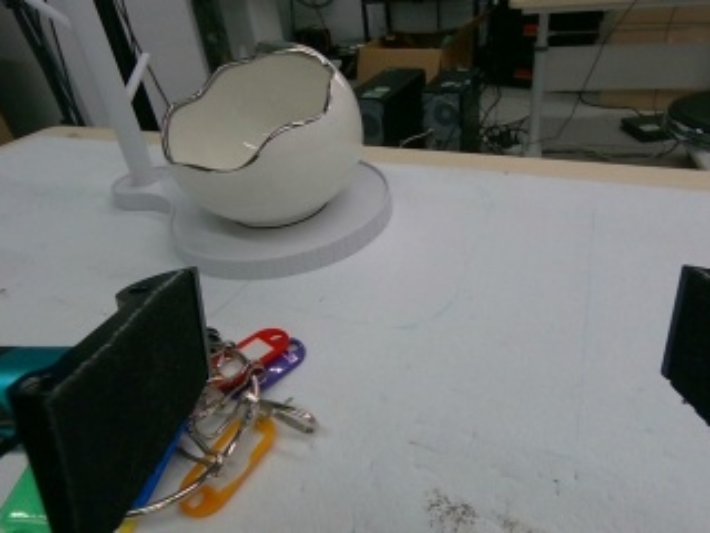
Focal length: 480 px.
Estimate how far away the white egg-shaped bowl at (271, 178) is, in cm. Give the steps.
True size ≈ 12.1 cm
Edge pixels: (173, 168), (358, 115)
Size in the image = √((358 - 173)² + (168 - 115)²) = 192 px
Depth = focal length × true size / size in the image = 480 × 12.1 / 192 = 30.2 cm
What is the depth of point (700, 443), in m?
0.191
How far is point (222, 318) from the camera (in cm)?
28.1
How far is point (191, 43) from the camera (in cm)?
226.5
